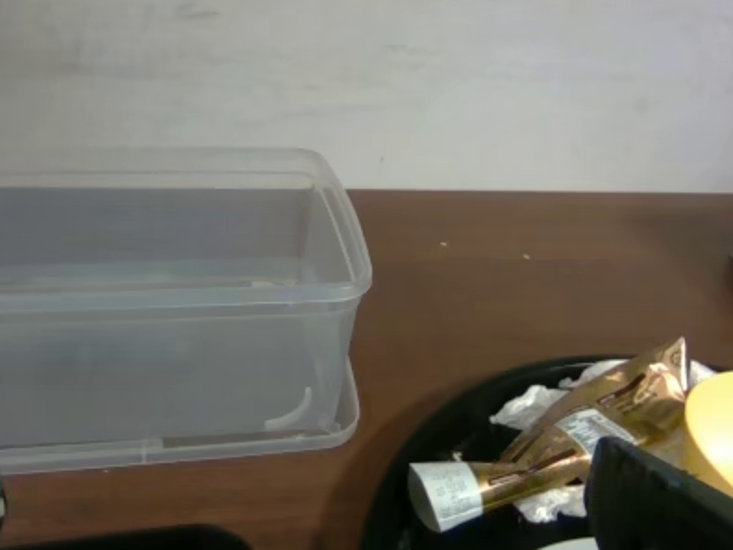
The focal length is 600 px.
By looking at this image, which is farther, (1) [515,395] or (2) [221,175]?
(2) [221,175]

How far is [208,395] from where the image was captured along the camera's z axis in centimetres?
30.1

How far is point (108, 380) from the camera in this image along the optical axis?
281 mm

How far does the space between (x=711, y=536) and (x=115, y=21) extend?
576 mm

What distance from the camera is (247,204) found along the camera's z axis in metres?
0.434

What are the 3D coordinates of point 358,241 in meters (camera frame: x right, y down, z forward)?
(-0.005, -0.017, 0.307)

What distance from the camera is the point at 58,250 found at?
0.425 m

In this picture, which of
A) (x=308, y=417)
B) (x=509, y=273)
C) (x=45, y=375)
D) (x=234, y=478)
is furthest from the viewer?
(x=509, y=273)

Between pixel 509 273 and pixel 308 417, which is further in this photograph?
pixel 509 273

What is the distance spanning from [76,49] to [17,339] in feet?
1.218

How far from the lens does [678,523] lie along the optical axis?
0.258ft

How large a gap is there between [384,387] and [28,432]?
20.0cm

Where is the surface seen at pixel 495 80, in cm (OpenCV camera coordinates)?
(12.6, -19.3, 60.9)

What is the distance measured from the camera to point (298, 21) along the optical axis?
54.6cm

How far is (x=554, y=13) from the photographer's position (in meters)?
0.586

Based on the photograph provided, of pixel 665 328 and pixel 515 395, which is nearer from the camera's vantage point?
pixel 515 395

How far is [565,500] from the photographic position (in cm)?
29.0

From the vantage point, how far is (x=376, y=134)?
61.4cm

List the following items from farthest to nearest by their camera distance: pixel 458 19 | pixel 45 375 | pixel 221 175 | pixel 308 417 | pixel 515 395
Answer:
pixel 458 19 > pixel 221 175 > pixel 515 395 > pixel 308 417 > pixel 45 375

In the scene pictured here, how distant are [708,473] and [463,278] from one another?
24.6 cm

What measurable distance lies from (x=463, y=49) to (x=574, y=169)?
0.623 ft

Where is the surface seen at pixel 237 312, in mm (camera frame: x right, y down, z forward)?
(-58, 17, 265)

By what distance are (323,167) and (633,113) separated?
40.8 centimetres
